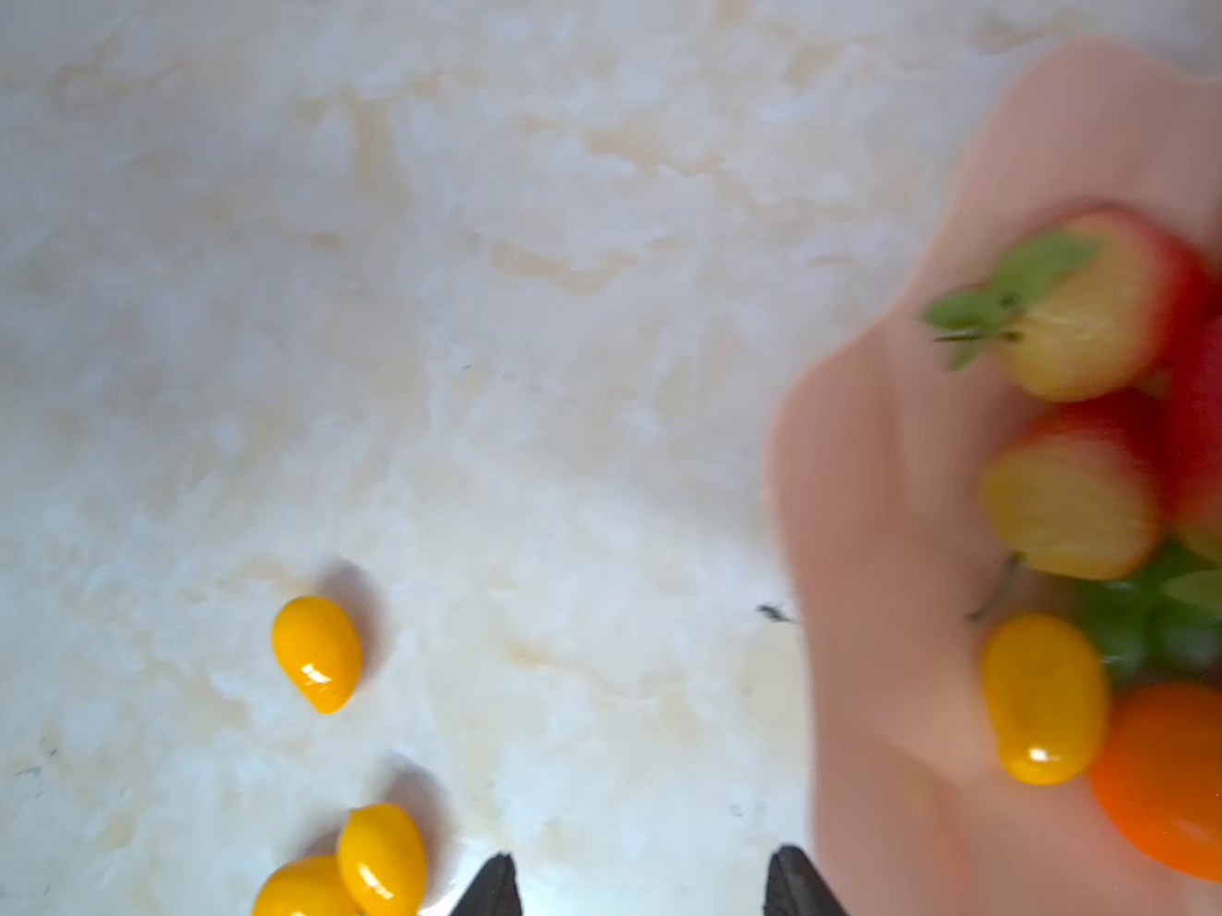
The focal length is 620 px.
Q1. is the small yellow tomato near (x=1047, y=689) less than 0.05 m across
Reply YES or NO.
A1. YES

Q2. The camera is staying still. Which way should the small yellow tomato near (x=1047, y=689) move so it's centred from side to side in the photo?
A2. left

